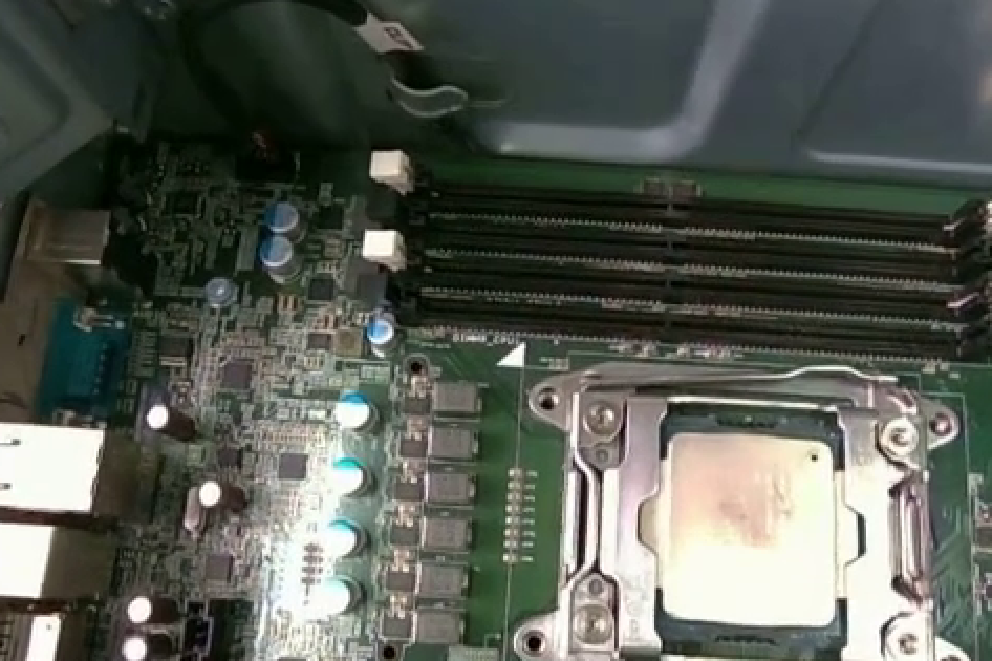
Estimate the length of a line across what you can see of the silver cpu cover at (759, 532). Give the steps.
Real size ≈ 8.3 cm
Opposite edges: (563, 529), (930, 536)
Size in pixels = √((930 − 563)² + (536 − 529)²) = 367 px
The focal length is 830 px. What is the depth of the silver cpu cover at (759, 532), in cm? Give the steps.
Depth = focal length × real size ÷ size in pixels = 830 × 8.3 ÷ 367 = 18.8 cm
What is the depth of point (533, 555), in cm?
19.0
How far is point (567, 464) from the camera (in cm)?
19.2
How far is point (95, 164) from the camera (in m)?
0.202
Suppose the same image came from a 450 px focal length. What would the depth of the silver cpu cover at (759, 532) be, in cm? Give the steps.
Depth = focal length × real size ÷ size in pixels = 450 × 8.3 ÷ 367 = 10.2 cm
